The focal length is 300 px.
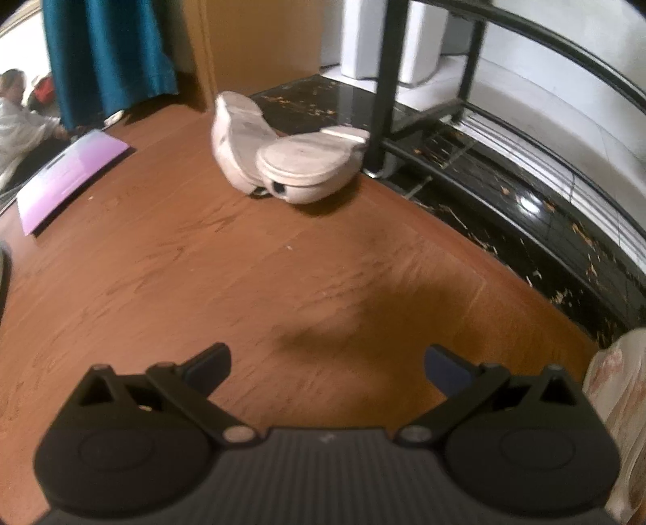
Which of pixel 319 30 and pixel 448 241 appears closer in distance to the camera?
pixel 448 241

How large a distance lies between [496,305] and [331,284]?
17.7cm

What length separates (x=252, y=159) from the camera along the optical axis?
30.7 cm

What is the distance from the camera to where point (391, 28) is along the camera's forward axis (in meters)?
0.23

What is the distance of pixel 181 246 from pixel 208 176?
0.13 metres

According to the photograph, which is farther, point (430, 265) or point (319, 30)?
point (319, 30)

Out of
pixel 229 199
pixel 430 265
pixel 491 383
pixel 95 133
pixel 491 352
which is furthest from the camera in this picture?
pixel 95 133

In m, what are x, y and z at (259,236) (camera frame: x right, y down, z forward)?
(-0.073, -0.043, 0.322)

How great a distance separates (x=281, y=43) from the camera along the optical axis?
49.3 cm

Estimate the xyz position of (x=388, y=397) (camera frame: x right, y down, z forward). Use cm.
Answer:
(5.2, 10.1, 23.0)

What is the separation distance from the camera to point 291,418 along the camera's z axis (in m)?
0.22

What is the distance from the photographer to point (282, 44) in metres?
0.50

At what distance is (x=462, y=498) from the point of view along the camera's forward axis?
3.8 centimetres

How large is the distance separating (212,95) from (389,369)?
57.3 cm

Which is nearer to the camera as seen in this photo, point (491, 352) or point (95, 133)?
point (491, 352)

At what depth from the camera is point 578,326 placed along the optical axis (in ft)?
0.87

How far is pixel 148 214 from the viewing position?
0.34m

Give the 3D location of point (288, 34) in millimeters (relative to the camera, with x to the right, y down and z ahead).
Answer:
(-81, -521, 486)

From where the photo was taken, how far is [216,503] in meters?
0.04

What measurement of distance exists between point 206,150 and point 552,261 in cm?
50.5

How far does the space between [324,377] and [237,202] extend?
9.28 inches

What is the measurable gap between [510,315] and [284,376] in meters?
0.24

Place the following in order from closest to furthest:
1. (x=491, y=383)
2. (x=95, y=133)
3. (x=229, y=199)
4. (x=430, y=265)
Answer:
(x=491, y=383) < (x=430, y=265) < (x=229, y=199) < (x=95, y=133)
